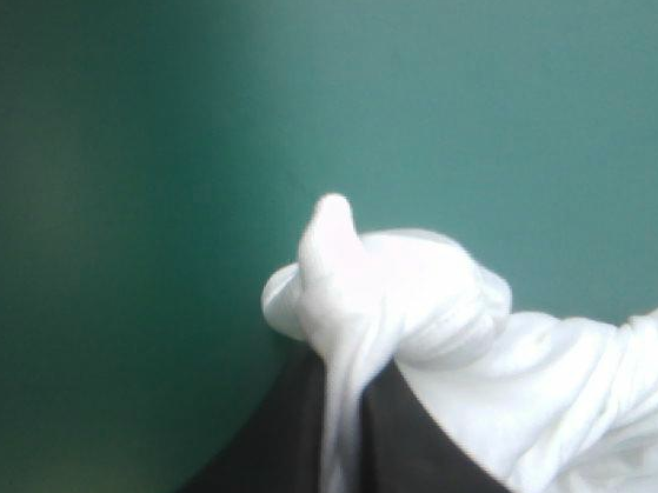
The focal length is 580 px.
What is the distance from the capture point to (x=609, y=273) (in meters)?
0.331

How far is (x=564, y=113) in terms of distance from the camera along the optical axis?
0.363 meters

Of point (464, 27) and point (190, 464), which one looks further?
point (464, 27)

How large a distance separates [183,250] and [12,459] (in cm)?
13.6

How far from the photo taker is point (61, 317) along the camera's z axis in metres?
0.330

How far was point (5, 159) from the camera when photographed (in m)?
0.360

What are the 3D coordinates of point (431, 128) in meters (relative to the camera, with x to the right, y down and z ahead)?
(0.064, -0.074, 0.362)

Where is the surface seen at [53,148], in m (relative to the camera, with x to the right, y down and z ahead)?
(-0.169, -0.060, 0.363)

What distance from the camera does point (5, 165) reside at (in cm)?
35.9

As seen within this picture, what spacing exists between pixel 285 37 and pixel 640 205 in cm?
24.6

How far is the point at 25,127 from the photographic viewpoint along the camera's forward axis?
1.206ft

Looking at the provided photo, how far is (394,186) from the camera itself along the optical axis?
0.351m

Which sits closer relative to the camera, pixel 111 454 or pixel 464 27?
pixel 111 454

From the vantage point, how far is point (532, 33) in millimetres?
382

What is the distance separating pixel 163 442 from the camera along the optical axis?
1.014ft

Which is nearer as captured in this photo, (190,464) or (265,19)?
(190,464)

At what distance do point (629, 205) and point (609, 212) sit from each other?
0.013 m

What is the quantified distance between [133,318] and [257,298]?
0.226ft

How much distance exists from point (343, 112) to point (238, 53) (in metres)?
0.082

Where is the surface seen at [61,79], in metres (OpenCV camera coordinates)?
(-0.171, -0.108, 0.378)

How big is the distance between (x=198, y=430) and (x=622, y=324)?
0.776ft
